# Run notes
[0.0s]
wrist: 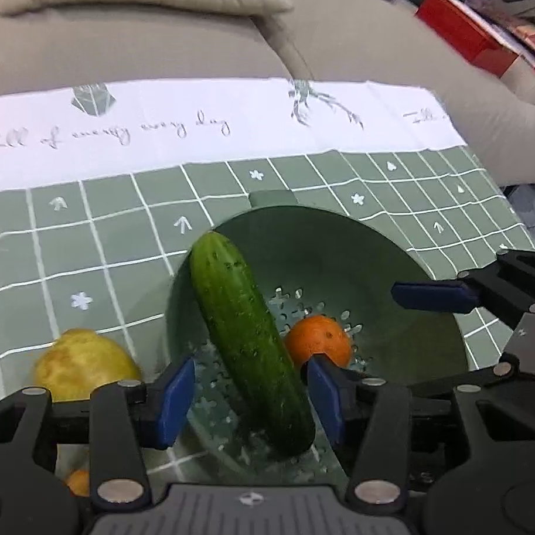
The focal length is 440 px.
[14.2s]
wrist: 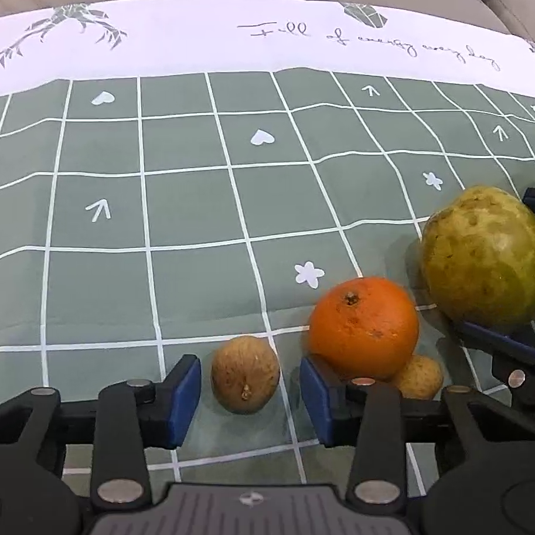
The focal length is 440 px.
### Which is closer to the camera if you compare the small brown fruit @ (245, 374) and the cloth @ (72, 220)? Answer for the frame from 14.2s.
The small brown fruit.

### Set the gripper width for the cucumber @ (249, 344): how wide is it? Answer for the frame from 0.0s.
3.6 centimetres.

